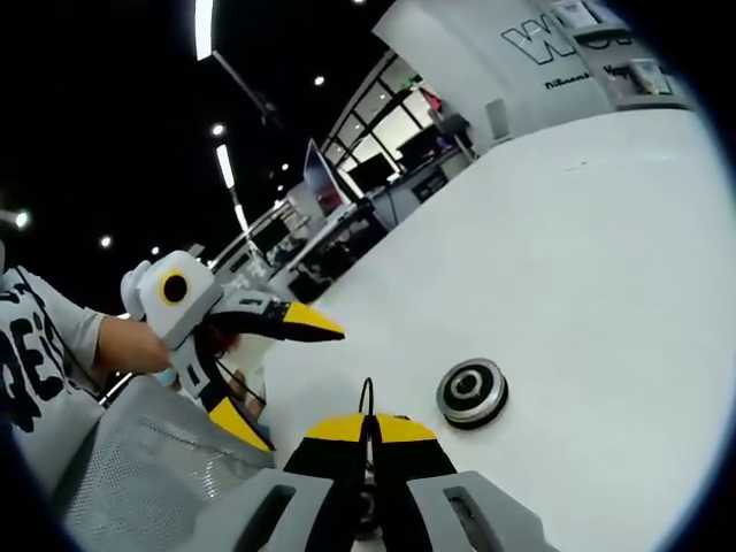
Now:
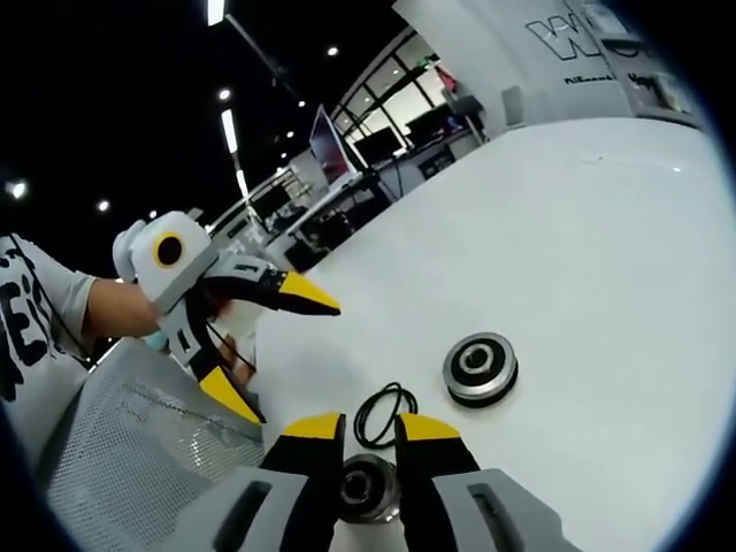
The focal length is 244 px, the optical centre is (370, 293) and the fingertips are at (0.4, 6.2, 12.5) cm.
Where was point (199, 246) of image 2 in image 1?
[204, 284]
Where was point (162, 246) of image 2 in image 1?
[168, 284]
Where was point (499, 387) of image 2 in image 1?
[489, 408]
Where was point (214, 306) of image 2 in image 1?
[222, 342]
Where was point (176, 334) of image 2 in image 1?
[186, 368]
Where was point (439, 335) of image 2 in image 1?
[435, 363]
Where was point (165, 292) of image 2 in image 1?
[173, 329]
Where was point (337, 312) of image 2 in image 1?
[341, 336]
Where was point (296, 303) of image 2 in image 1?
[301, 331]
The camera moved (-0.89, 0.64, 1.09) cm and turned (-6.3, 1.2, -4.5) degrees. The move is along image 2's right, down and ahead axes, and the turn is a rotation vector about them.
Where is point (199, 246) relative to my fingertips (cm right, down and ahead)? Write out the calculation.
In image 1: (204, 284)
Lens distortion: too large to triangulate
Depth by eye ~ 16.2 cm
Right of the camera ~ -14.0 cm
Down from the camera ~ -3.8 cm
Offset = (right, down, depth) - fingertips = (-14.0, -3.8, 16.2) - (0.4, 6.2, 12.5) = (-14.4, -10.0, 3.7) cm
If I closed now, would that point be between the fingertips? no
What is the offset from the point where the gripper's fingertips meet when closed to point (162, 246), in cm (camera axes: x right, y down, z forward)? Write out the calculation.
In image 1: (168, 284)
Lens distortion: too large to triangulate
Depth by eye ~ 13.3 cm
Right of the camera ~ -15.8 cm
Down from the camera ~ -3.6 cm
Offset = (right, down, depth) - fingertips = (-15.8, -3.6, 13.3) - (0.4, 6.2, 12.5) = (-16.2, -9.8, 0.8) cm
If I closed now, would that point be between the fingertips? no
